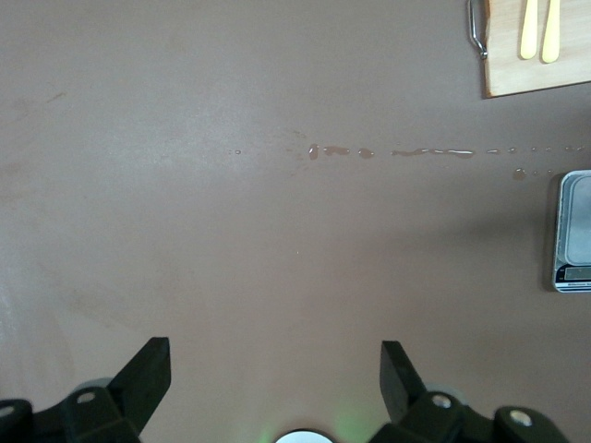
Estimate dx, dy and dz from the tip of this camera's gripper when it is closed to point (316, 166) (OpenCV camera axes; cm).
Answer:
(4.0, -16.1, 43.5)

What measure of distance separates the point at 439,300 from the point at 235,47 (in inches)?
21.63

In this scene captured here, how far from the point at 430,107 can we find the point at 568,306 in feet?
1.392

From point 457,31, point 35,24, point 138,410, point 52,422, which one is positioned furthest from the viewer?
point 35,24

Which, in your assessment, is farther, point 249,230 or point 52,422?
point 249,230

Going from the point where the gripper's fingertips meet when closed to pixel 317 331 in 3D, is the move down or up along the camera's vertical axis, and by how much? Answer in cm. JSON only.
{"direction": "down", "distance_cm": 13.4}

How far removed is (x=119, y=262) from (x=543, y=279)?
75.4cm

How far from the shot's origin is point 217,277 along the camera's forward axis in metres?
0.650

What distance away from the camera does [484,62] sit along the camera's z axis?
1.793ft

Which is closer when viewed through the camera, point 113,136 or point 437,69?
point 437,69

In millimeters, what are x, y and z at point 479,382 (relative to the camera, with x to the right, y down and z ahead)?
(337, 292, 659)

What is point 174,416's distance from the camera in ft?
2.348

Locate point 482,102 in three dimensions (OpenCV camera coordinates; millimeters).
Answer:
(292, -194, 563)

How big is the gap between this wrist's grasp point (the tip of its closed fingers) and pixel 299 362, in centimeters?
54.6

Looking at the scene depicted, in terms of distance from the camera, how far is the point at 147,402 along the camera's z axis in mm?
130

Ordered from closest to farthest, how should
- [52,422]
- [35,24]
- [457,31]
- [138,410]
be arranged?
[52,422], [138,410], [457,31], [35,24]

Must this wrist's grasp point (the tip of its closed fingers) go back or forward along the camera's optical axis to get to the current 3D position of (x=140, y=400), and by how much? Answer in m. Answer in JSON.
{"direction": "back", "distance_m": 0.040}

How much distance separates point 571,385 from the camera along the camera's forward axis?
0.649m

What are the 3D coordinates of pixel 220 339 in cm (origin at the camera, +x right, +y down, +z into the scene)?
(-14.8, 21.5, 67.5)

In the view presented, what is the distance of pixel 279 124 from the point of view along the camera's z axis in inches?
23.19

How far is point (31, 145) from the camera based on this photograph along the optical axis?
62.1cm

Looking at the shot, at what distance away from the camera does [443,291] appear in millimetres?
629

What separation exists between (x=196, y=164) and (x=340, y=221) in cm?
26.4

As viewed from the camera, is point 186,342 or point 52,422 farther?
point 186,342

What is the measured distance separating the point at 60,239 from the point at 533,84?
33.05 inches

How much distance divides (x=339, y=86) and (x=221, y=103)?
0.195 meters

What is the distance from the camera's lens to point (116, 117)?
1.976 ft
